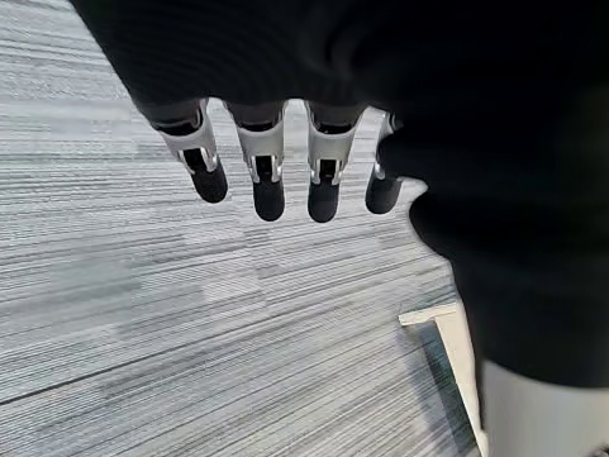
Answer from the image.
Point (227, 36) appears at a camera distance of 6.9 cm.
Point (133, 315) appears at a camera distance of 53.5 cm.
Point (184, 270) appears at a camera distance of 59.5 cm.
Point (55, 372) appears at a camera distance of 47.1 cm.
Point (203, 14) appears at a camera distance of 6.6 cm.
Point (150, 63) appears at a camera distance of 7.7 cm.
